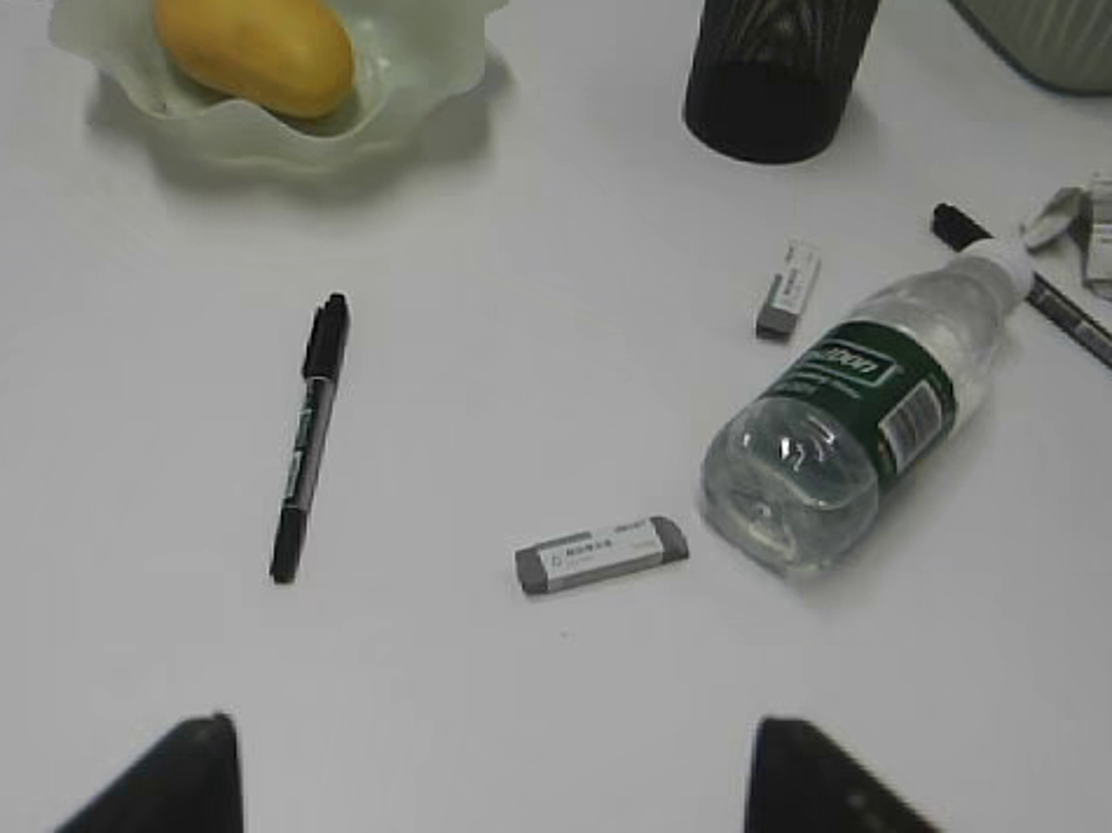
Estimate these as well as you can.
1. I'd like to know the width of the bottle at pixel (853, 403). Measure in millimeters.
That'd be about 52 millimeters.
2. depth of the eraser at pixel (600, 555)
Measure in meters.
The camera is 0.412 meters from the eraser at pixel (600, 555).
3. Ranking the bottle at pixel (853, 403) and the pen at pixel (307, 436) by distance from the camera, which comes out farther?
It's the pen.
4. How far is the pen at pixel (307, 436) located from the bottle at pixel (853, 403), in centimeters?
About 19.9 centimeters.
